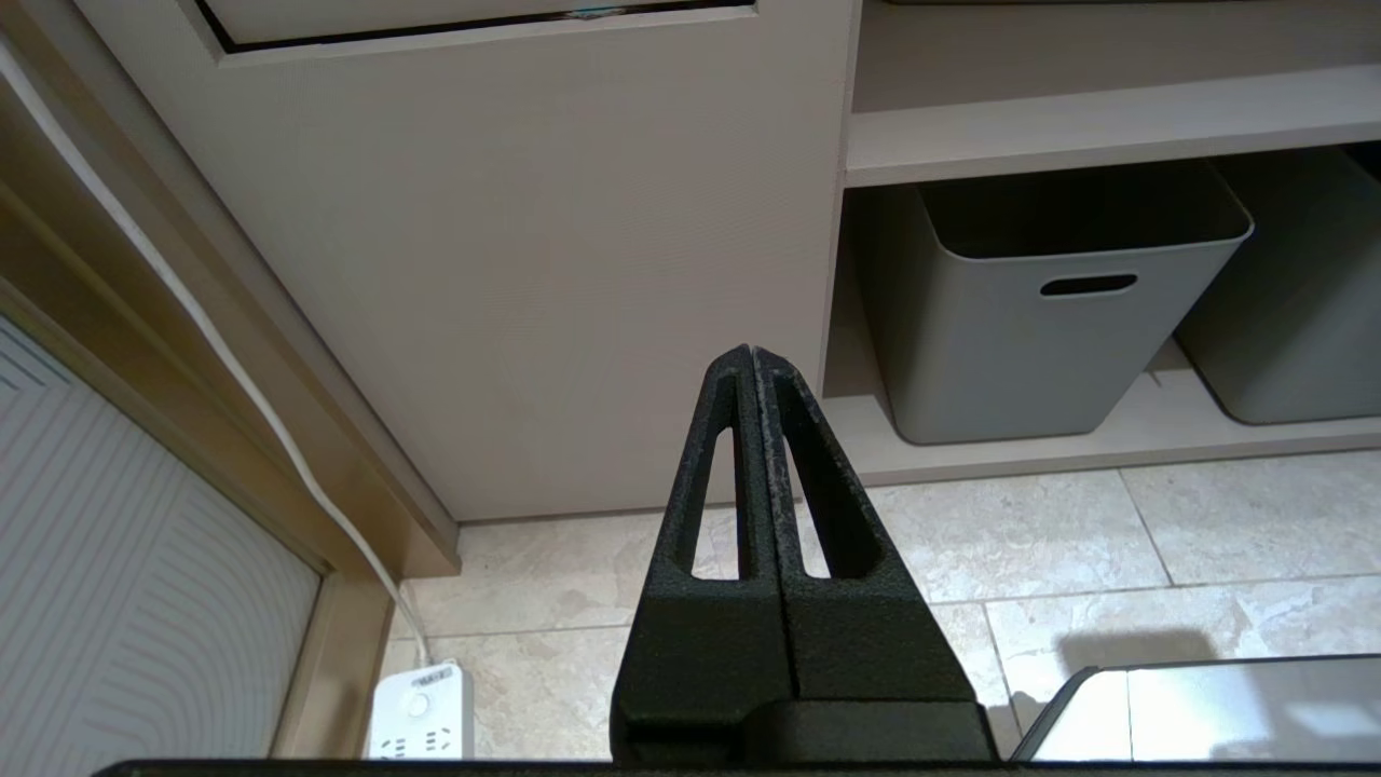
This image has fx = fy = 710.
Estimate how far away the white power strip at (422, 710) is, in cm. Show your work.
Actual size ≈ 9.8 cm
Edge pixels: (372, 710), (472, 710)
Size in the image = 472 - 372 = 100 px
Distance = focal length · actual size / size in the image = 710 · 9.8 / 100 = 69.6 cm
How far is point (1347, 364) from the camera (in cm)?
69.6
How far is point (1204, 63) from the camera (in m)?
0.527
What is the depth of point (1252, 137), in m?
0.478
